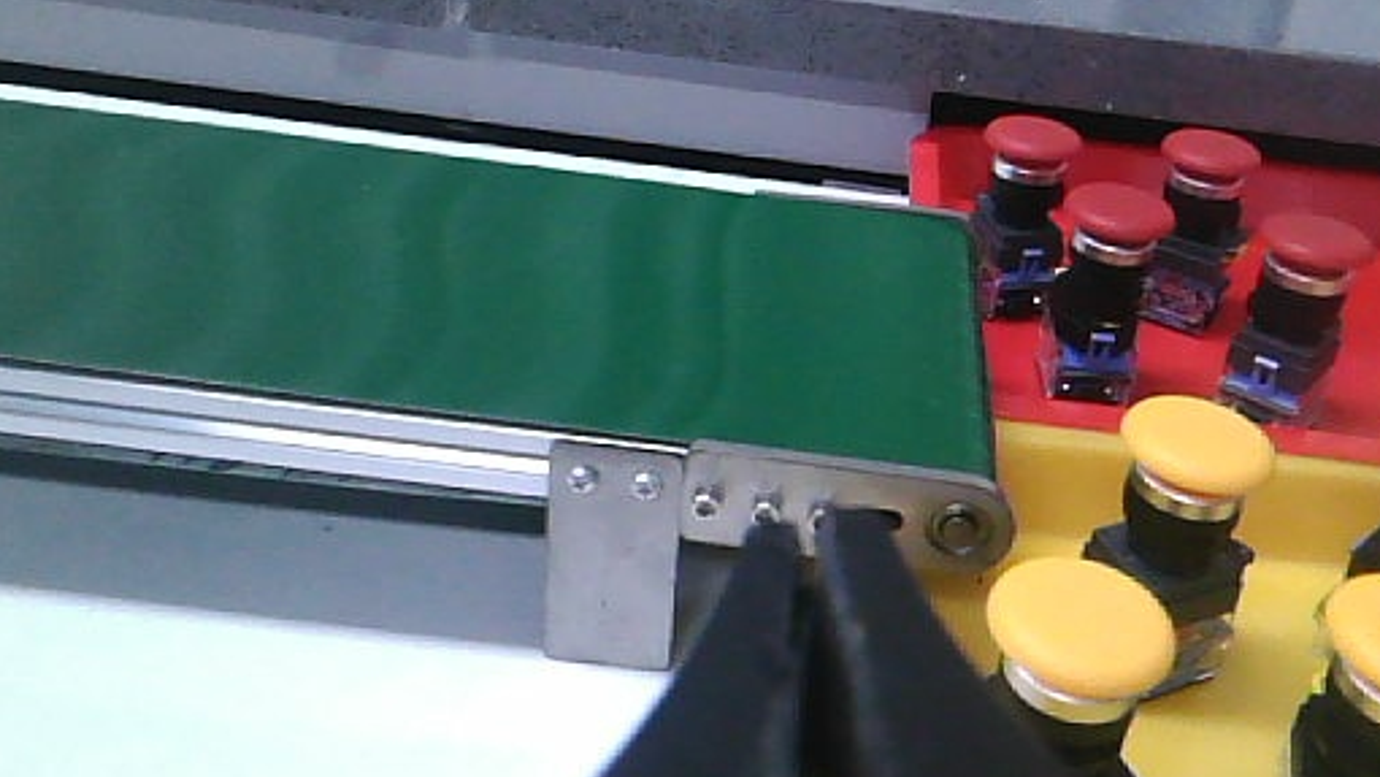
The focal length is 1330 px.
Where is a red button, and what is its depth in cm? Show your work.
Location: (1316, 245)
Endpoints: (1266, 240), (1374, 250)
Size in the image = √((1374 - 1266)² + (250 - 240)²) = 108 px
Physical size ≈ 3.5 cm
Distance from the camera = focal length × physical size / size in the image = 1330 × 3.5 / 108 = 43.1 cm
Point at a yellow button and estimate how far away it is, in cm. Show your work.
Location: (1070, 618)
Endpoints: (988, 597), (1173, 659)
Size in the image = √((1173 - 988)² + (659 - 597)²) = 195 px
Physical size ≈ 3.8 cm
Distance from the camera = focal length × physical size / size in the image = 1330 × 3.8 / 195 = 25.9 cm
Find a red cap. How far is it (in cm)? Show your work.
Location: (1026, 139)
Endpoints: (986, 142), (1081, 142)
Size in the image = 1081 - 986 = 95 px
Physical size ≈ 3.6 cm
Distance from the camera = focal length × physical size / size in the image = 1330 × 3.6 / 95 = 50.4 cm
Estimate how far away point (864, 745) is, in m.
0.081
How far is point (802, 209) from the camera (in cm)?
45.2
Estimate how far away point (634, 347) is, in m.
0.362
